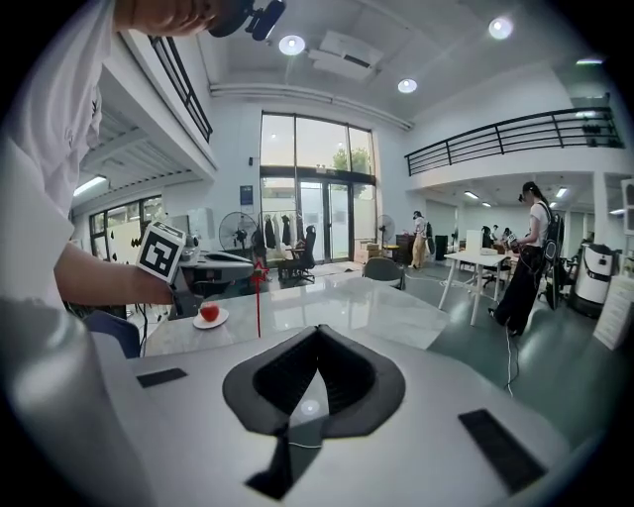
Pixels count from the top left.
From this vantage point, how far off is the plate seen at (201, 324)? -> 47.4 cm.
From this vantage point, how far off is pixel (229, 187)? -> 286.0 cm.
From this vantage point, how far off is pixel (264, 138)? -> 308.6 cm.
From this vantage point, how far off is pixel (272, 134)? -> 312.8 cm.
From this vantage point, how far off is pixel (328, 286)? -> 87.8 cm.
